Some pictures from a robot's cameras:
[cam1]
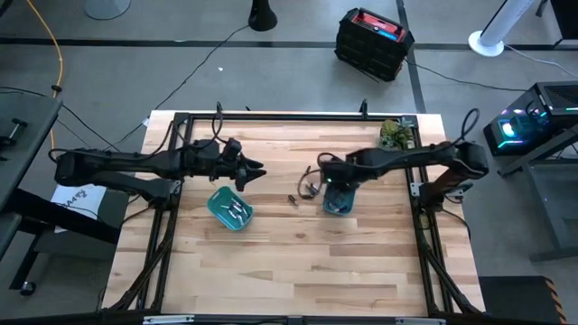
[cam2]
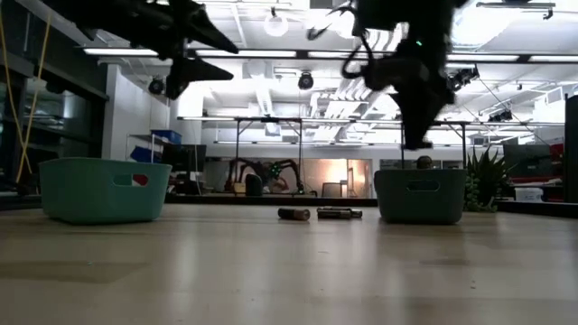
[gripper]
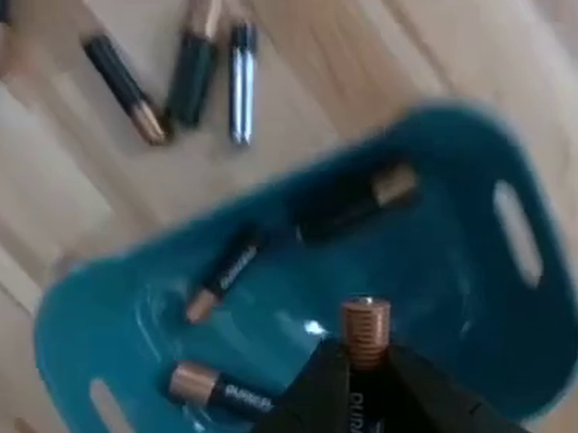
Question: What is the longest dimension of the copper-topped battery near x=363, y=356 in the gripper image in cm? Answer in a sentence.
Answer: It's 1.4 cm long.

